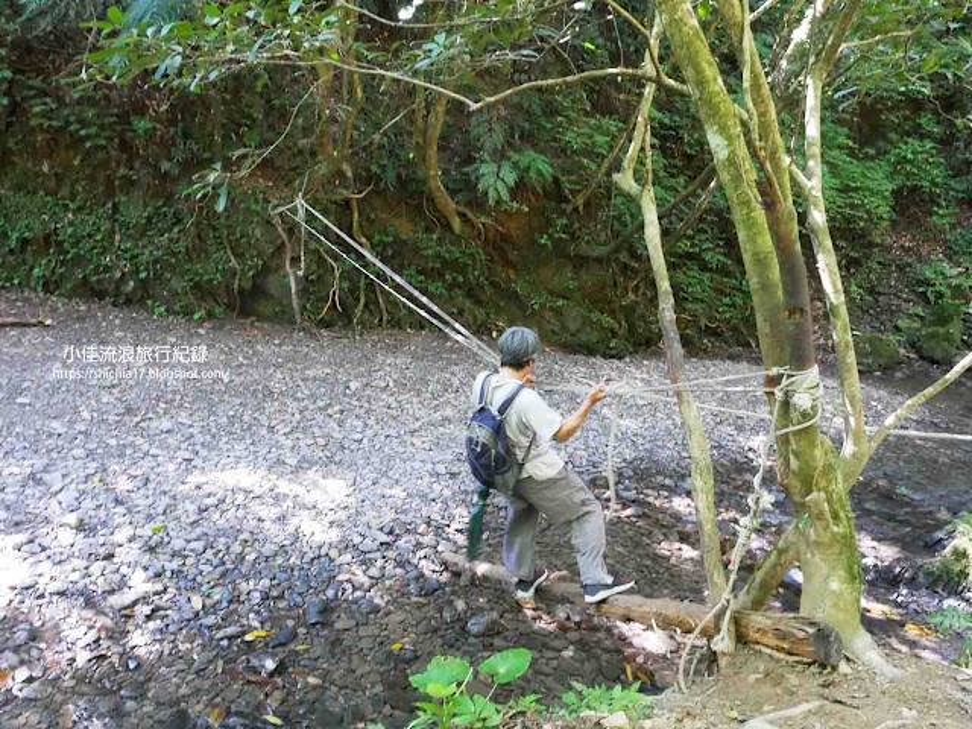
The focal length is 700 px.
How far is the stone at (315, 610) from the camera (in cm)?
331.2
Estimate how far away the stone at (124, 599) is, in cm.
320.5
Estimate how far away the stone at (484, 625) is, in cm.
331.1
